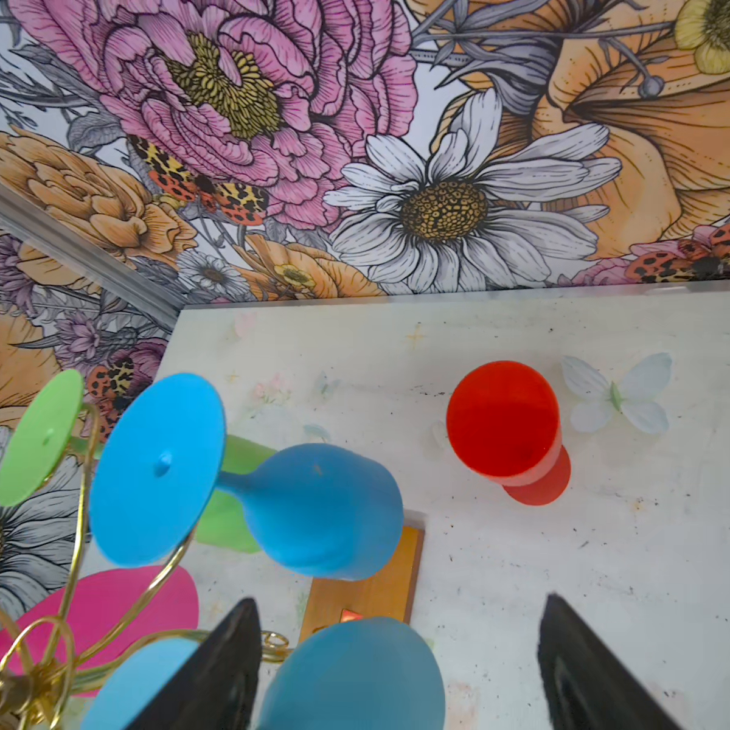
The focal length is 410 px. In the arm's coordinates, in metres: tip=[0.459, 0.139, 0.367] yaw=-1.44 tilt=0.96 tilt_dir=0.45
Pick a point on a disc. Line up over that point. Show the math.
Disc: at (162, 457)
Spot straight below the gripper: (547, 591)
Gap right in the image ≈ -0.117 m
Gap up in the image ≈ 0.054 m
Image right, in the arm's axes = (cos(yaw), sin(yaw)) = (cos(-1.44), sin(-1.44)) = (0.130, -0.991)
Image up, in the arm's axes = (-sin(yaw), cos(yaw)) = (0.991, 0.130)
Move = gap right · image right + gap up · image up = -0.117 · (0.130, -0.991) + 0.054 · (0.991, 0.130) = (0.038, 0.123) m
Target = tip + move = (0.459, 0.139) + (0.038, 0.123) = (0.497, 0.262) m
Distance to move = √(0.038² + 0.123²) = 0.129 m
Lined up already (within 0.02 m)? 0.129 ≥ 0.02, so no
